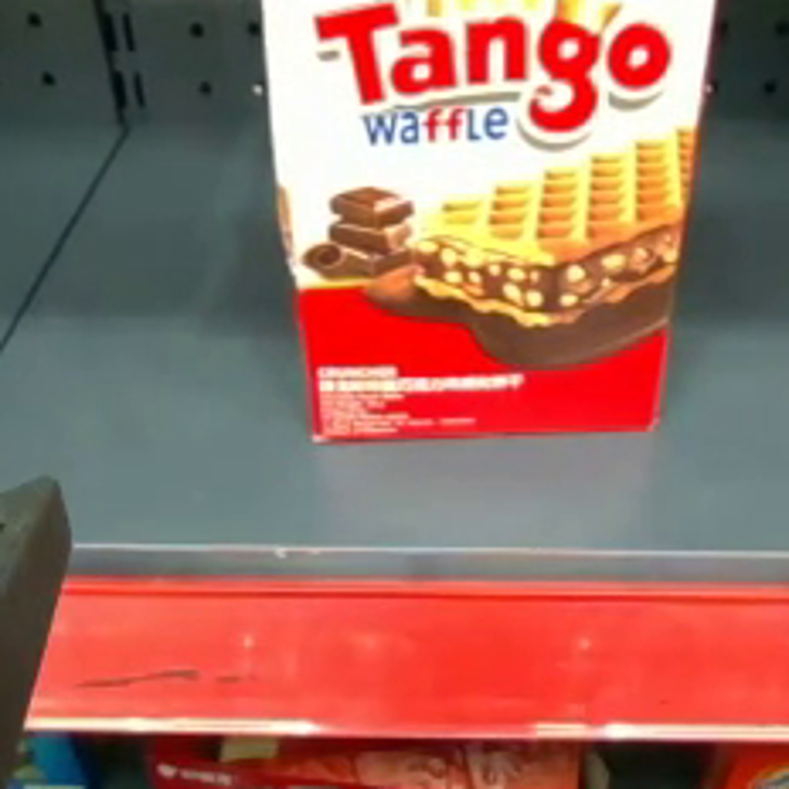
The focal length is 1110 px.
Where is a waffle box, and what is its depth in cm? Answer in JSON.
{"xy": [491, 164], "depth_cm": 28.7}
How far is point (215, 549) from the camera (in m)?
0.30
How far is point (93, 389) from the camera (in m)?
0.35
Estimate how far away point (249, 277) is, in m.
0.41
